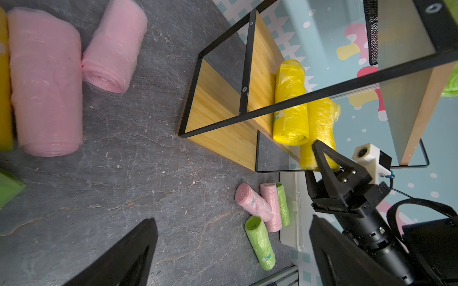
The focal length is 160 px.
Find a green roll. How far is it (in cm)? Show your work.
Position in the image: (255, 227)
Edges: (252, 246), (268, 239)
Size in pixels = √((268 − 252)² + (246 − 239)²) = 17 px
True size ≈ 4.8 cm
Depth = focal length × true size ÷ size in pixels = 160 × 4.8 ÷ 17 = 45.2 cm
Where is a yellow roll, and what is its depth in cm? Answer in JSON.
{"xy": [290, 119], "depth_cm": 23.5}
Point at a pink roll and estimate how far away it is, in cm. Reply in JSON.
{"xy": [112, 52], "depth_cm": 21.7}
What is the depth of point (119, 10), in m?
0.236
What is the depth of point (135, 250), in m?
0.083
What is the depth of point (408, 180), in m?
0.553
